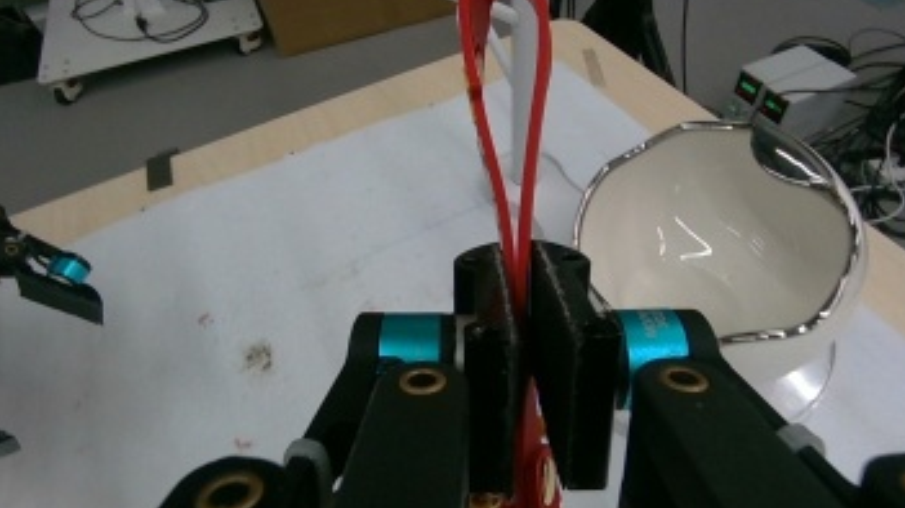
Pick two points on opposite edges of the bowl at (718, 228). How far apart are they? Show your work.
Actual size ≈ 12.9 cm
Edges: (612, 163), (849, 314)
Size in pixels = sqrt((849 - 612)^2 + (314 - 163)^2) = 281 px
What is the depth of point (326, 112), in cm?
52.8
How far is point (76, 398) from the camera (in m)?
0.33
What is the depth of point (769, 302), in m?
0.30
